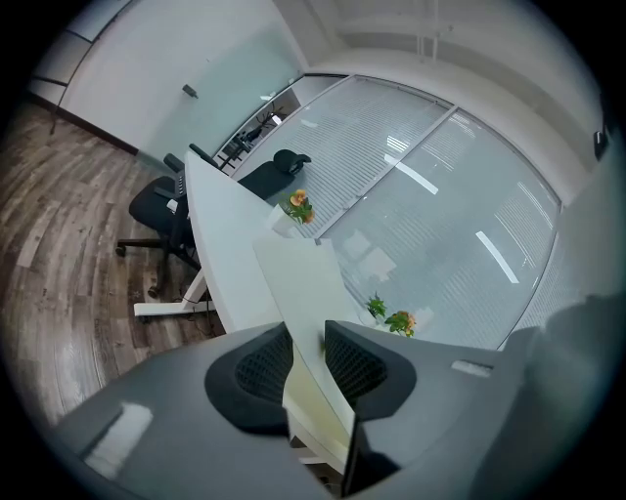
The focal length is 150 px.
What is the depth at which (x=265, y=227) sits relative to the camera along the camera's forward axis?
0.402 m

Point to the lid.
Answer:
[293,283]

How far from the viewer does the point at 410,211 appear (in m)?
0.619

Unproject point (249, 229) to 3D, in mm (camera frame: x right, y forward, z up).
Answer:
(-141, 313, 44)

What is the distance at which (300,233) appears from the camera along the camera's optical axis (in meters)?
0.765

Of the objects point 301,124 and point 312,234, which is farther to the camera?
point 301,124

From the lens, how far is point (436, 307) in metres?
0.506

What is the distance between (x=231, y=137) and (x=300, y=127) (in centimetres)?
119.0

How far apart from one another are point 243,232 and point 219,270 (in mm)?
132

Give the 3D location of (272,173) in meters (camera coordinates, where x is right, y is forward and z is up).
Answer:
(-0.250, 0.833, 0.468)

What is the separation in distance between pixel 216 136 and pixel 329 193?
1807 mm

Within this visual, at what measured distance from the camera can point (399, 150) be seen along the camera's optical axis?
679 mm

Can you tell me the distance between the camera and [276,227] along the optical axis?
437mm

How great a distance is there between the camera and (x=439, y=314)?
49.3 centimetres

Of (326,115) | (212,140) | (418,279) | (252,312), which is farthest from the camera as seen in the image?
(212,140)

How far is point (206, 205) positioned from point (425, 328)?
0.861 m

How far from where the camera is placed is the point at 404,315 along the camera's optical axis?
436 millimetres

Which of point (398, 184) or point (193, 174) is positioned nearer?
point (193, 174)
